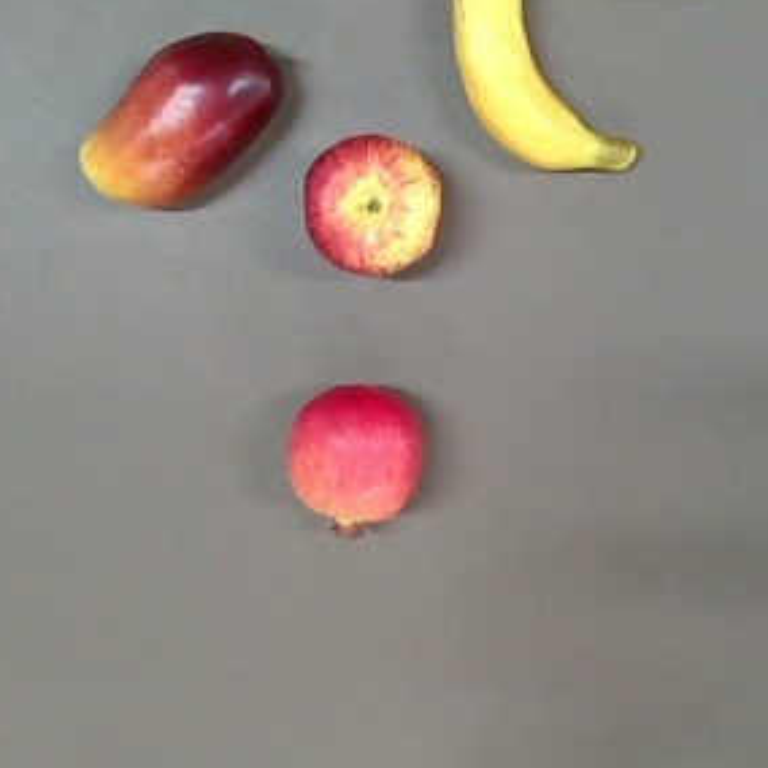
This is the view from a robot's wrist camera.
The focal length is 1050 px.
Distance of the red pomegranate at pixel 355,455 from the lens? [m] I'd say 0.568 m.
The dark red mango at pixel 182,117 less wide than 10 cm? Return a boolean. true
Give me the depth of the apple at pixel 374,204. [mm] It's roughly 542 mm from the lens.
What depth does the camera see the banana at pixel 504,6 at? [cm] Looks like 54.3 cm.
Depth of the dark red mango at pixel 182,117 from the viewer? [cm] Looks like 54.7 cm.
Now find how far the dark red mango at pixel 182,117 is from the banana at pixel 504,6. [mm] ~177 mm
